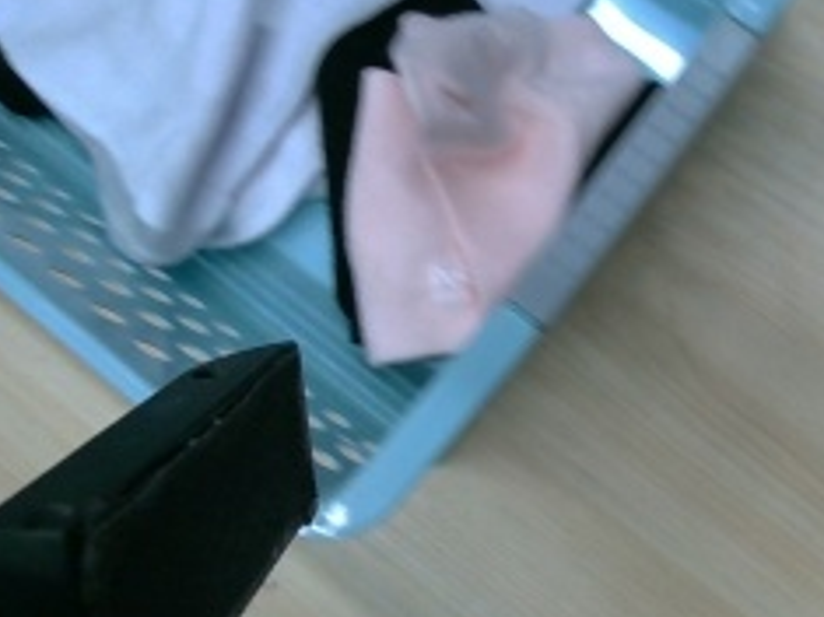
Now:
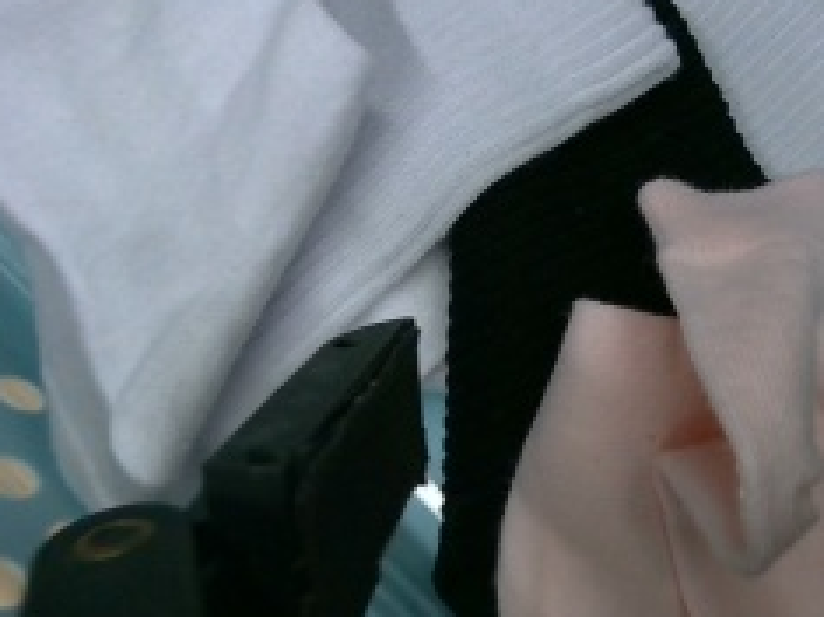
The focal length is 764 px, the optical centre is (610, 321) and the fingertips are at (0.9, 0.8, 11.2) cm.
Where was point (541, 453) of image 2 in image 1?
[358, 158]
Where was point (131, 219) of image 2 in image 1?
[141, 108]
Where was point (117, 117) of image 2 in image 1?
[133, 61]
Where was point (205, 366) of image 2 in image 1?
[184, 160]
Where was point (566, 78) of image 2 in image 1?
out of view
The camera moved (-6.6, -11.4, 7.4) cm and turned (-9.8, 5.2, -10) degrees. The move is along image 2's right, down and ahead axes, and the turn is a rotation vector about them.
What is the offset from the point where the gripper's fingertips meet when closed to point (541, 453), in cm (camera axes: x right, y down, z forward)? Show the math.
In image 1: (358, 158)
Lens distortion: small
With the camera's turn undone = (358, 158) rotated by (9.8, -5.2, 10) degrees = (309, -46)
Disparity in y = -46 − 453 = -499 px
Pixels from centre = -46 − 321 = -367 px
Depth = (focal length × move down − pixels from centre × move ahead) / disparity = (764 × (-11.4) − (-367) × 7.4) / (-499) = (-8709.6 − (-2715.8)) / (-499) = -5993.8 / (-499) = 12.0 cm
Right of the camera = (x − centre x) × depth / focal length = (541 − 610) × 12.0 / 764 = -1.1 cm
Down from the camera = (y − centre y) × depth / focal length = (453 − 321) × 12.0 / 764 = 2.1 cm
From the fingertips = (right, down, depth) − fingertips = (-1.1, 2.1, 12.0) − (0.9, 0.8, 11.2) = (-2.0, 1.3, 0.8) cm
Between the fingers? maybe
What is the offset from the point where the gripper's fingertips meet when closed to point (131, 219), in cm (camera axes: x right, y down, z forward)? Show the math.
In image 1: (141, 108)
Lens distortion: small
With the camera's turn undone = (141, 108) rotated by (9.8, -5.2, 10) degrees = (61, -160)
Disparity in y = -160 − 219 = -379 px
Pixels from centre = -160 − 321 = -481 px
Depth = (focal length × move down − pixels from centre × move ahead) / disparity = (764 × (-11.4) − (-481) × 7.4) / (-379) = (-8709.6 − (-3559.4)) / (-379) = -5150.2 / (-379) = 13.6 cm
Right of the camera = (x − centre x) × depth / focal length = (131 − 610) × 13.6 / 764 = -8.5 cm
Down from the camera = (y − centre y) × depth / focal length = (219 − 321) × 13.6 / 764 = -1.8 cm
From the fingertips = (right, down, depth) − fingertips = (-8.5, -1.8, 13.6) − (0.9, 0.8, 11.2) = (-9.4, -2.6, 2.4) cm
Between the fingers? no
